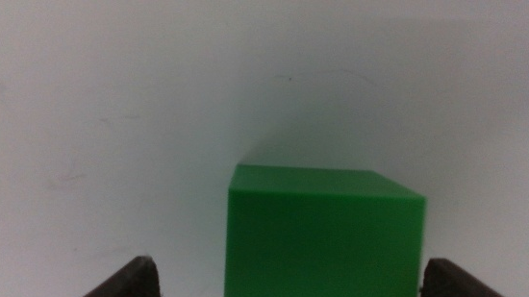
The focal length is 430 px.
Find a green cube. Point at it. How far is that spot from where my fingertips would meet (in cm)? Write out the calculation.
Where the fingertips would meet: at (290, 287), depth ≈ 11.9 cm
Green cube: at (324, 255), depth ≈ 11.3 cm
Ahead = object depth − fingertip depth = 11.3 − 11.9 = -0.6 cm
Right of the fingertips ≈ 0.8 cm
Down from the fingertips ≈ -1.0 cm
Distance = √(ahead² + right² + down²) = √((-0.6)² + 0.8² + (-1.0)²) = 1.4 cm
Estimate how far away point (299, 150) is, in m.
0.161
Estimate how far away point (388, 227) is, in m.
0.115
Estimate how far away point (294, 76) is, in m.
0.157
